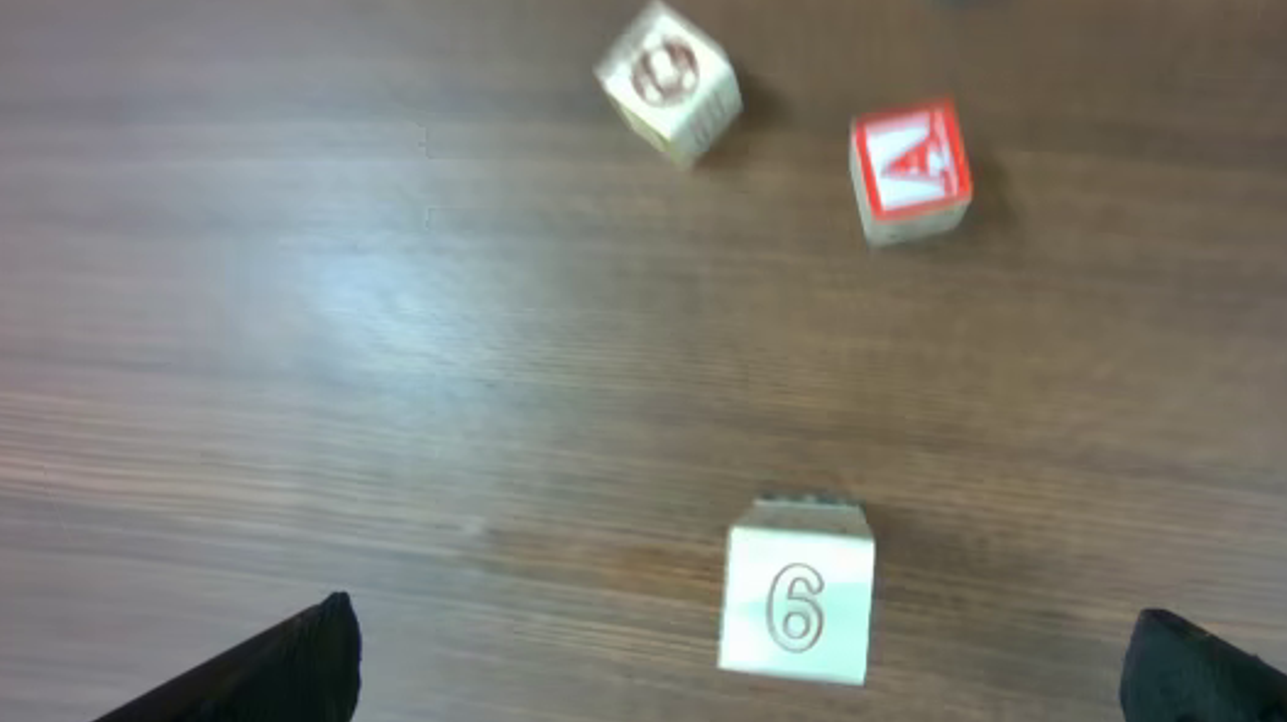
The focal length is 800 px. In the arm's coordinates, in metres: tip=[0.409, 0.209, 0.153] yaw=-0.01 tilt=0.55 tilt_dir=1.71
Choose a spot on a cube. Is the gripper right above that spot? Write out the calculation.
Cube: pixel (801, 542)
Going straight down, the gripper lands at: (774, 562)
Offset right in the image ≈ 0.005 m
Offset up in the image ≈ 0.004 m
Image right, in the arm's axes = (cos(yaw), sin(yaw)) = (cos(-0.01), sin(-0.01)) = (1.000, -0.010)
Image up, in the arm's axes = (-sin(yaw), cos(yaw)) = (0.010, 1.000)
Move = offset right × image right + offset up × image up = 0.005 × (1.000, -0.010) + 0.004 × (0.010, 1.000) = (0.005, 0.004) m
New position = tip + move = (0.409, 0.209) + (0.005, 0.004) = (0.414, 0.213) m
Length of the move = √(0.005² + 0.004²) = 0.006 m
Lined up (within 0.02 m)? 0.006 < 0.02, so yes
